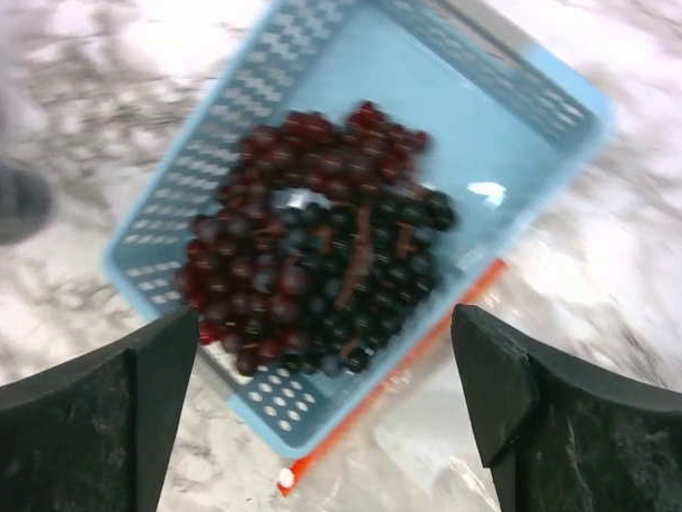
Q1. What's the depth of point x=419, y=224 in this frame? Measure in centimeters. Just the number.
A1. 30.7

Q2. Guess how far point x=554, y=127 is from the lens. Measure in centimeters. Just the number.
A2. 28.7

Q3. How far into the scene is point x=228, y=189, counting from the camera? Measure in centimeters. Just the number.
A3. 35.7

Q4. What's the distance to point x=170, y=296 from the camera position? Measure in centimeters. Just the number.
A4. 34.0

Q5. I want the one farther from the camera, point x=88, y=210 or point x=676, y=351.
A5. point x=88, y=210

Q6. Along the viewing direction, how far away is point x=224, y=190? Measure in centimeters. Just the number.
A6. 36.4

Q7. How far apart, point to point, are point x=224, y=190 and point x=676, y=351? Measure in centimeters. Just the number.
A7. 36.1

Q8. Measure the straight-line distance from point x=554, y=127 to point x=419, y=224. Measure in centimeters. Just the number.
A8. 10.8

